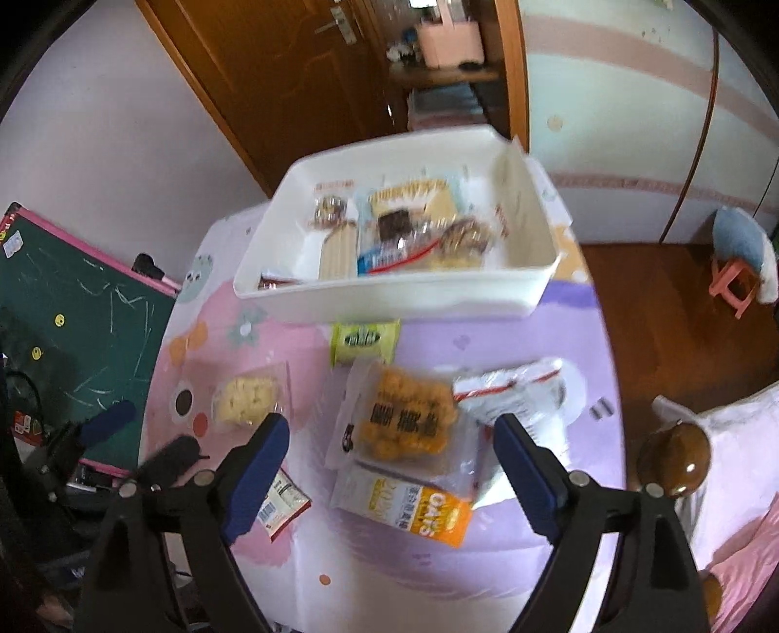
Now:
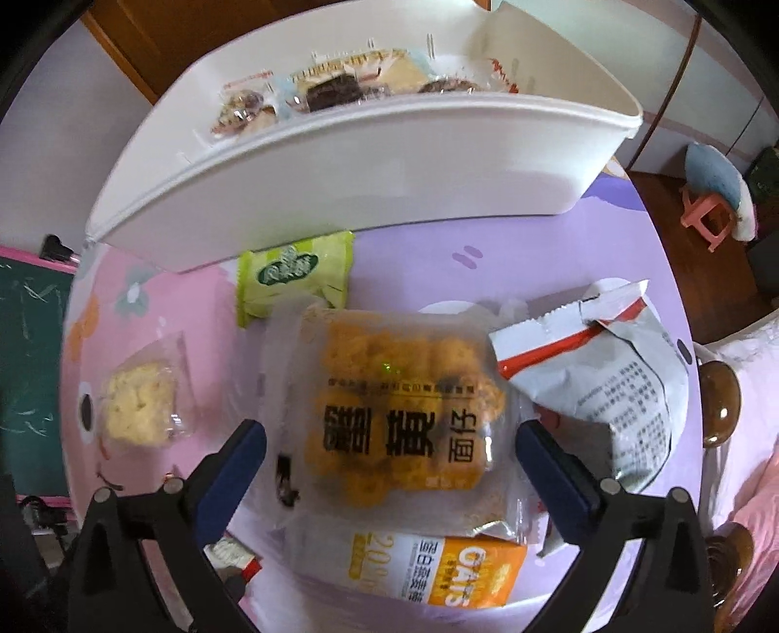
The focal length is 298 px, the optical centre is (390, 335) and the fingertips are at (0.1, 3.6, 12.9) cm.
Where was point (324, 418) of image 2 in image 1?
[373, 409]
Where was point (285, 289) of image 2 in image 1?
[360, 350]
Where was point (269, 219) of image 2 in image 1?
[354, 311]
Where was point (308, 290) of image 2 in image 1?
[374, 353]
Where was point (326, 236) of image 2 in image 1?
[384, 323]
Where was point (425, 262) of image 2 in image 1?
[438, 343]
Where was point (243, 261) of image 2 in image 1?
[336, 330]
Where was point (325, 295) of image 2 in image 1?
[382, 356]
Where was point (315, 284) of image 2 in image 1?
[377, 349]
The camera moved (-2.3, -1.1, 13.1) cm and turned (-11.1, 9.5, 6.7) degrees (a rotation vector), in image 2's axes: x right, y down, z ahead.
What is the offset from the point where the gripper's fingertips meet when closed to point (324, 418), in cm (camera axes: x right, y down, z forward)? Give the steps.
In image 1: (373, 409)
Lens distortion: small
With the camera's turn undone = (373, 409) rotated by (11.1, -9.5, -6.7) degrees = (329, 355)
Parallax in y = 355 - 418 = -63 px
Pixels from centre = 355 - 335 = 20 px
Depth = (focal length · move down - pixels from centre · move ahead) / parallax = (298 · (-1.1) - 20 · 13.1) / (-63) = (-327.8 - 262) / (-63) = -589.8 / (-63) = 9.4 cm
Right of the camera ≈ -2.2 cm
Down from the camera ≈ 2.7 cm
From the fingertips = (right, down, depth) - fingertips = (-2.2, 2.7, 9.4) - (0.1, 3.6, 12.9) = (-2.3, -0.9, -3.5) cm
Between the fingers? maybe
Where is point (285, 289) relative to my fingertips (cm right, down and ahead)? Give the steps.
In image 1: (360, 350)
Lens distortion: too large to triangulate
Depth ≈ 14.6 cm
Right of the camera ≈ -5.5 cm
Down from the camera ≈ -2.3 cm
From the fingertips = (right, down, depth) - fingertips = (-5.5, -2.3, 14.6) - (0.1, 3.6, 12.9) = (-5.6, -5.9, 1.7) cm
Between the fingers? no
